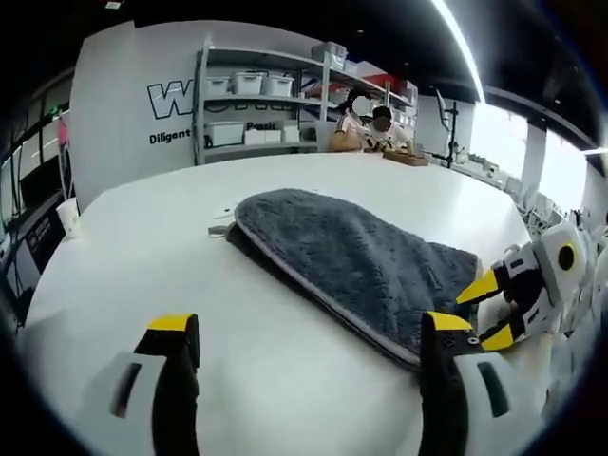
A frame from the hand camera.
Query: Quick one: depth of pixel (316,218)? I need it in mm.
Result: 274 mm
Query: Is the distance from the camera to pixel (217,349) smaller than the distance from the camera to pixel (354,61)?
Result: Yep
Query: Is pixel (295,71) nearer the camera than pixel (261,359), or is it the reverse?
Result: Pixel (261,359)
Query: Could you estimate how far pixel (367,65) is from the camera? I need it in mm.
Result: 3134 mm
